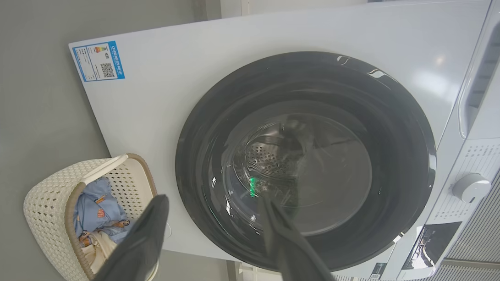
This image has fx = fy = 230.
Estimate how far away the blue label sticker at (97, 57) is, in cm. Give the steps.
True size ≈ 6.6 cm
Endpoints: (95, 44), (101, 79)
Apparent size = √((101 − 95)² + (79 − 44)²) = 36 px
Distance from the camera = focal length × true size / apparent size = 230 × 6.6 / 36 = 42.2 cm
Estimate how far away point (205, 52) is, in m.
0.379
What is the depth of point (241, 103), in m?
0.389
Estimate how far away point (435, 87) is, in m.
0.323
